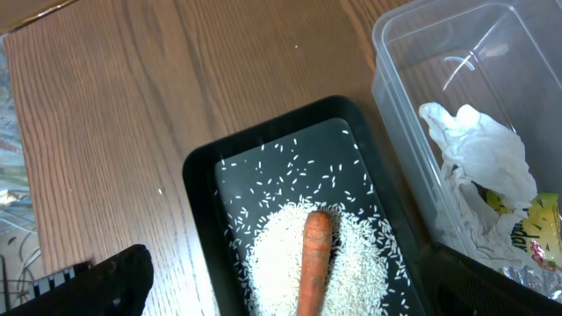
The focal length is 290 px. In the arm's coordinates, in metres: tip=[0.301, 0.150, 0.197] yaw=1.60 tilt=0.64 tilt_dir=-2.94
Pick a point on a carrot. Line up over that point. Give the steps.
Carrot: at (317, 235)
Going straight down, the gripper lands at: (305, 226)
Offset right in the picture ~ 0.011 m
Offset up in the picture ~ -0.008 m
Picture right, in the arm's axes = (cos(yaw), sin(yaw)) = (cos(1.60), sin(1.60)) = (-0.029, 1.000)
Picture up, in the arm's axes = (-sin(yaw), cos(yaw)) = (-1.000, -0.029)
Move = offset right * picture right + offset up * picture up = 0.011 * (-0.029, 1.000) + (-0.008) * (-1.000, -0.029) = (0.008, 0.011) m
Goal = tip + move = (0.301, 0.150) + (0.008, 0.011) = (0.309, 0.161) m
Length of the move = sqrt(0.008**2 + 0.011**2) = 0.014 m
Lined up to begin with (within 0.02 m)? 0.014 < 0.02, so yes
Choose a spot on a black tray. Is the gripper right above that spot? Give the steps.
Black tray: at (219, 181)
Going straight down, the gripper lands at: (305, 226)
Offset right in the picture ~ -0.097 m
Offset up in the picture ~ 0.046 m
Picture right, in the arm's axes = (cos(yaw), sin(yaw)) = (cos(1.60), sin(1.60)) = (-0.029, 1.000)
Picture up, in the arm's axes = (-sin(yaw), cos(yaw)) = (-1.000, -0.029)
Move = offset right * picture right + offset up * picture up = -0.097 * (-0.029, 1.000) + 0.046 * (-1.000, -0.029) = (-0.043, -0.098) m
Goal = tip + move = (0.301, 0.150) + (-0.043, -0.098) = (0.258, 0.052) m
Length of the move = sqrt((-0.043)**2 + (-0.098)**2) = 0.107 m
Lined up (within 0.02 m)? 0.107 >= 0.02, so no
